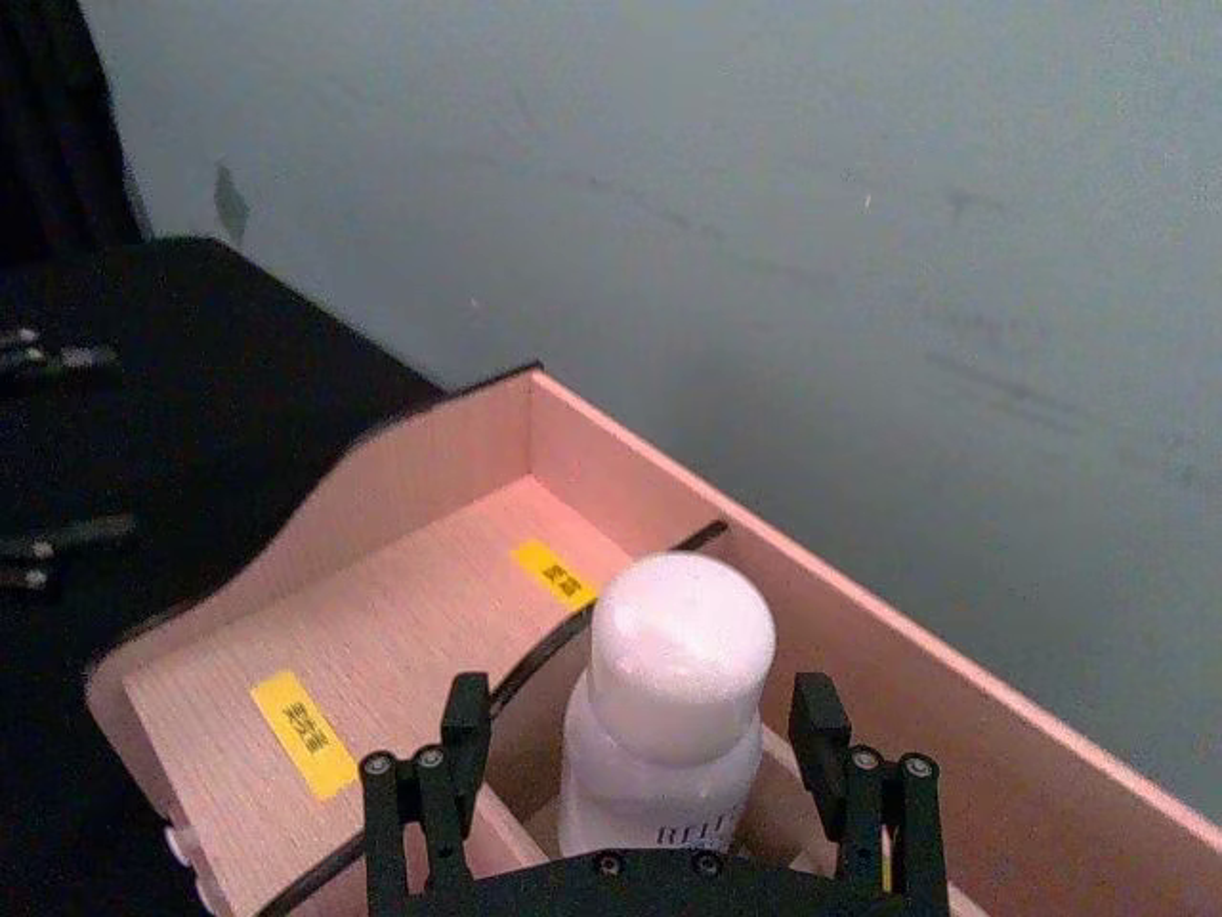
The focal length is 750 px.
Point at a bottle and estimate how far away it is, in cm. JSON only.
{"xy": [659, 768], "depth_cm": 14.6}
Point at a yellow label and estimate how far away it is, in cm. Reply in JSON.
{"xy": [294, 717], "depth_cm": 23.8}
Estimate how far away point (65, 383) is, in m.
0.29
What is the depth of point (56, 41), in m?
0.72
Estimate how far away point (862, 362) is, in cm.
31.5
